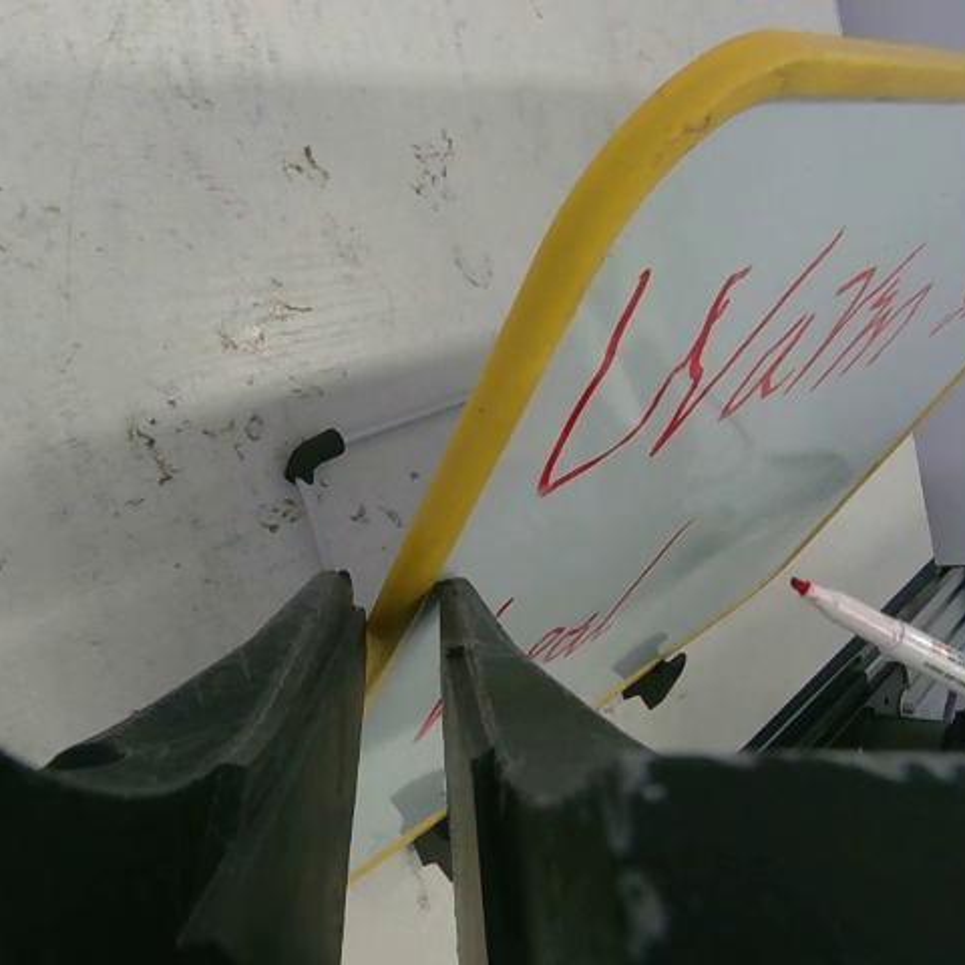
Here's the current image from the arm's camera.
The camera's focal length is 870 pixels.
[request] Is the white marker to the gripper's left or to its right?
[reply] right
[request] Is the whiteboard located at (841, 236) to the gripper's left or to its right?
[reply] right
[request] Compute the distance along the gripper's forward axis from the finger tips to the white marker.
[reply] roughly 3.8 cm
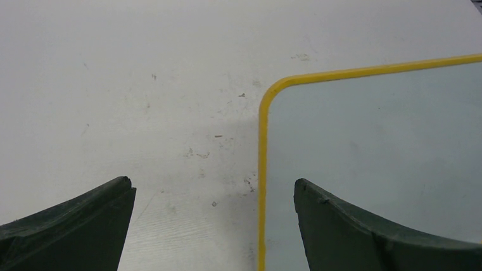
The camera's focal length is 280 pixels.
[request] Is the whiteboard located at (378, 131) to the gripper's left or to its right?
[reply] right
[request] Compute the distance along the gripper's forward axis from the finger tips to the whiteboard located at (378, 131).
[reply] roughly 9.4 cm
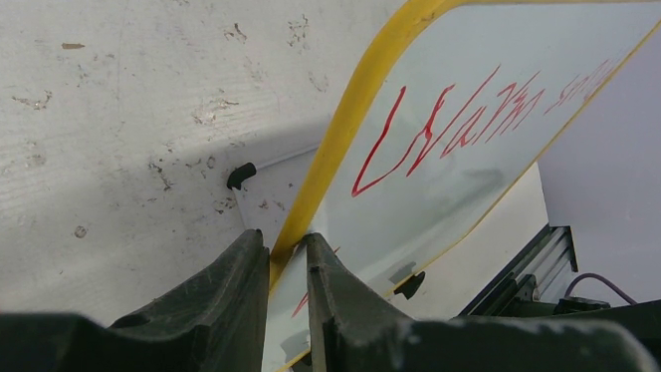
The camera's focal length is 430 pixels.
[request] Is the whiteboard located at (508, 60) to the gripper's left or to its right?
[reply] right
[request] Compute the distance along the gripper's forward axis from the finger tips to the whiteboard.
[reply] roughly 5.6 cm
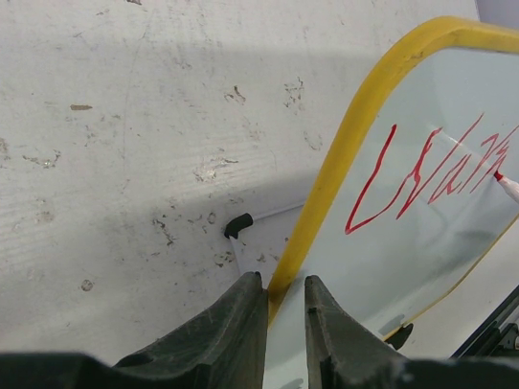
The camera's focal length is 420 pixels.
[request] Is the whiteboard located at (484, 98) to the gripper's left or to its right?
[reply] right
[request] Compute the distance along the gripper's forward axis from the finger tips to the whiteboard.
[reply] roughly 5.0 cm
